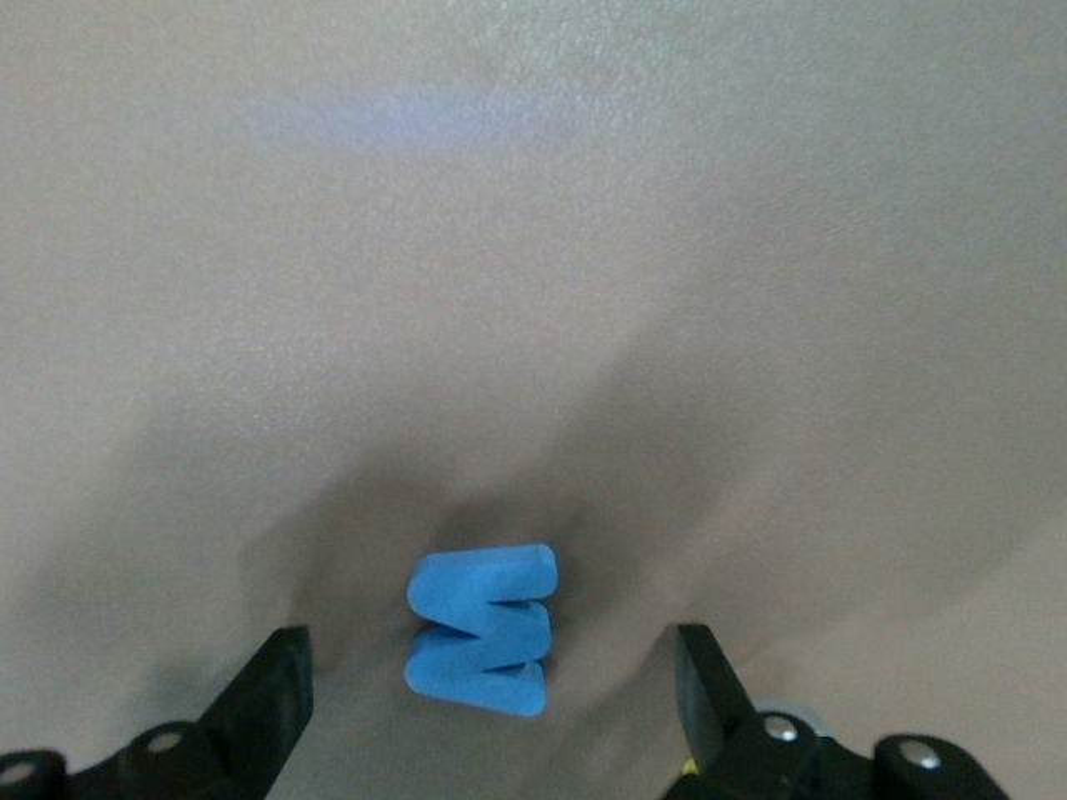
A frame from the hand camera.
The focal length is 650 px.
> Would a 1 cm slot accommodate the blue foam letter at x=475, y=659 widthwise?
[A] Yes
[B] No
B
